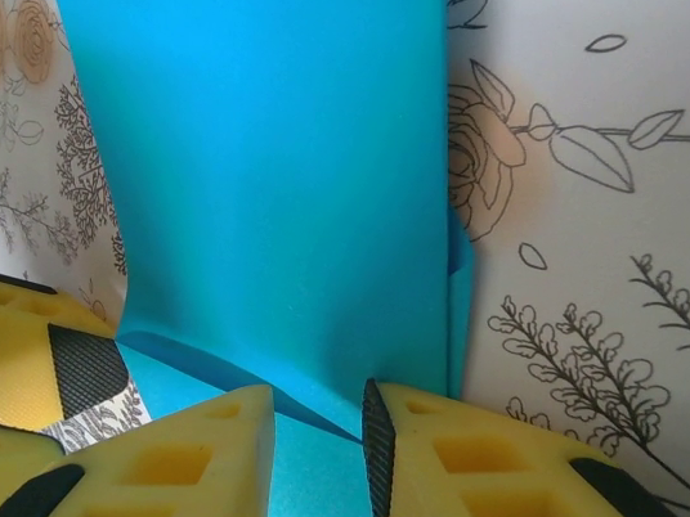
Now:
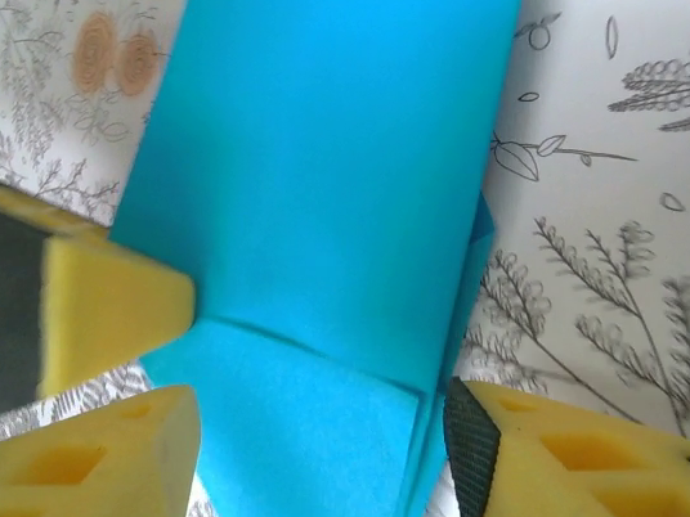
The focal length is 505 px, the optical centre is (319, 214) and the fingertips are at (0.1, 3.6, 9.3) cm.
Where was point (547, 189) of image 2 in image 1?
[651, 207]
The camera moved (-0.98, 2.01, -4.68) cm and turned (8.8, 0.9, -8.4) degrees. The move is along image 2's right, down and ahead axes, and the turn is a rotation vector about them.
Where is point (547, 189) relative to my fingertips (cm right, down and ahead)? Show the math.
Match in image 1: (651, 207)
Lens distortion: small
Corrected for the turn = (651, 207) rotated by (-8.8, -0.9, 8.4) degrees = (637, 333)
Shift in y = 333 − 189 = 144 px
Pixels from centre = 333 − 214 = 119 px
Depth = (focal length × move down − pixels from centre × move ahead) ÷ shift = (505 × 2.01 − 119 × (-4.68)) ÷ 144 = (1015.05 − (-556.92)) ÷ 144 = 1571.97 ÷ 144 = 10.9 cm
Right of the camera = (x − centre x) × depth ÷ focal length = (547 − 319) × 10.9 ÷ 505 = 4.9 cm
Down from the camera = (y − centre y) × depth ÷ focal length = (189 − 214) × 10.9 ÷ 505 = -0.5 cm
From the fingertips = (right, down, depth) − fingertips = (4.9, -0.5, 10.9) − (0.1, 3.6, 9.3) = (4.8, -4.1, 1.6) cm
Would closing now pinch that exact spot? no
